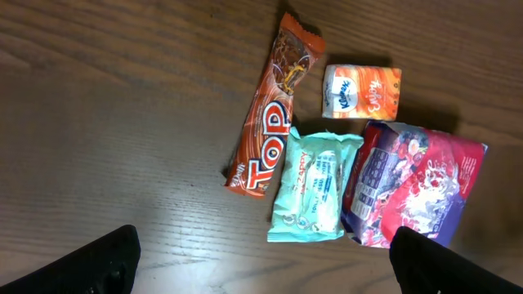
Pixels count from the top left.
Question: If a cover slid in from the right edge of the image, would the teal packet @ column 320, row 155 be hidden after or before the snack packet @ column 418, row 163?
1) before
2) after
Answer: 2) after

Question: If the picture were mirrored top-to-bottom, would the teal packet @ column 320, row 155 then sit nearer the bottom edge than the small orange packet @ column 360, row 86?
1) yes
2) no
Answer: 2) no

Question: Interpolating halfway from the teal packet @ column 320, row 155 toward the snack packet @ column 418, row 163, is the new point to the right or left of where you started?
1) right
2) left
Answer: 1) right

